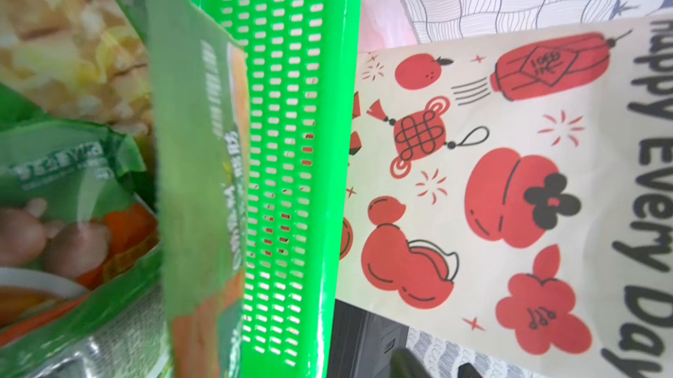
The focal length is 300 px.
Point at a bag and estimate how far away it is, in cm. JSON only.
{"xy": [534, 224], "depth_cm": 17.3}
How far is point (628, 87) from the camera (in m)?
0.165
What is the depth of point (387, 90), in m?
0.247
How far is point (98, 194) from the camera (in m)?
0.098
